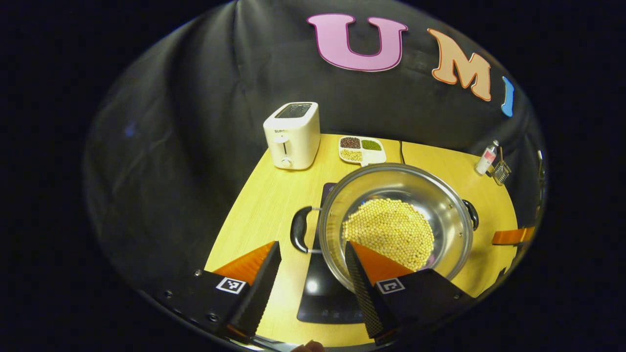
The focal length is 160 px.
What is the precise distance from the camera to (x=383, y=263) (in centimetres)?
9.2

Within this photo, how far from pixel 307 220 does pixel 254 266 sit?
0.21 m

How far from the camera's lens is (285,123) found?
1.079 ft

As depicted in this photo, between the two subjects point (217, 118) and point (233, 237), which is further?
point (217, 118)

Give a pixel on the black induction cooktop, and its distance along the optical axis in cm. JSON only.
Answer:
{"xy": [325, 294], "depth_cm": 18.3}

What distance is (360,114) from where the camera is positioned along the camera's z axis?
0.50 m

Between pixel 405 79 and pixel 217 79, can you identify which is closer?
pixel 405 79

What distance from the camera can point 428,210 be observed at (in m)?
0.24

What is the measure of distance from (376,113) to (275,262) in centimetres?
56.7

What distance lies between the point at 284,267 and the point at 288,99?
1.944ft

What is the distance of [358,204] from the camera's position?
0.900ft

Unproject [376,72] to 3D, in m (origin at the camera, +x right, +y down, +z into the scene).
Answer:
(0.199, -0.386, 0.350)

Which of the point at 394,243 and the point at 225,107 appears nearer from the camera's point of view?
the point at 394,243

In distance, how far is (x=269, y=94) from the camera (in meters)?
0.51

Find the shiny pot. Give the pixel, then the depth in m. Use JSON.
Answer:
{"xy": [395, 222], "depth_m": 0.251}

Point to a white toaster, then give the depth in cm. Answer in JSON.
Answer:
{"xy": [292, 135], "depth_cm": 33.9}

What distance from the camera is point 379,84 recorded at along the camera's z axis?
1.259 ft

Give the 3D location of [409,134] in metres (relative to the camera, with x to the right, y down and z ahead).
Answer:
(0.373, -0.202, 0.504)

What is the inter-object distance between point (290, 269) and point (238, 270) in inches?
7.23

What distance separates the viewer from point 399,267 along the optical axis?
8.3 centimetres
